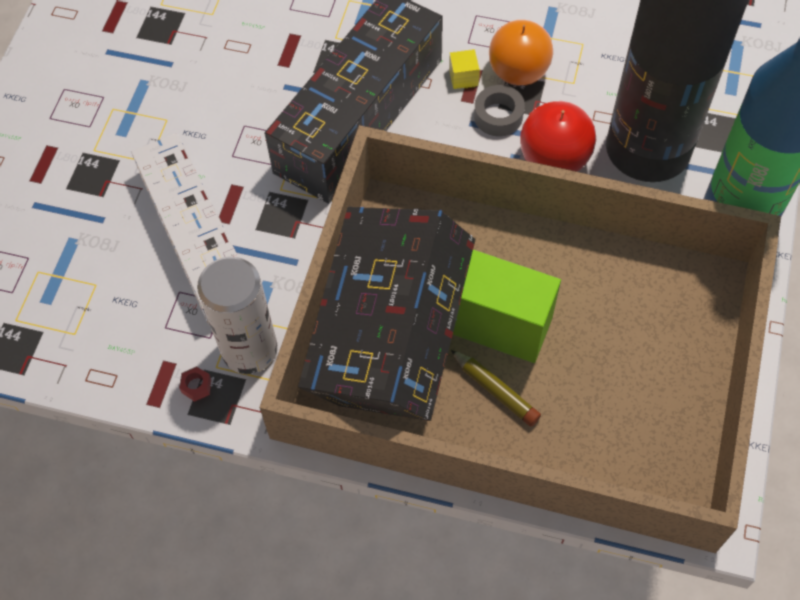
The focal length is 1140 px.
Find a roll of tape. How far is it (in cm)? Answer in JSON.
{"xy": [503, 98], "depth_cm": 117.8}
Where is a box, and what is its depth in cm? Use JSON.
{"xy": [183, 206], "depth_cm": 109.0}
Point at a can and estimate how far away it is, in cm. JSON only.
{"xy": [238, 314], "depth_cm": 94.0}
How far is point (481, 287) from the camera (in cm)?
99.5
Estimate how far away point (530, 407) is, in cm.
101.1
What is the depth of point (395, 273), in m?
0.945
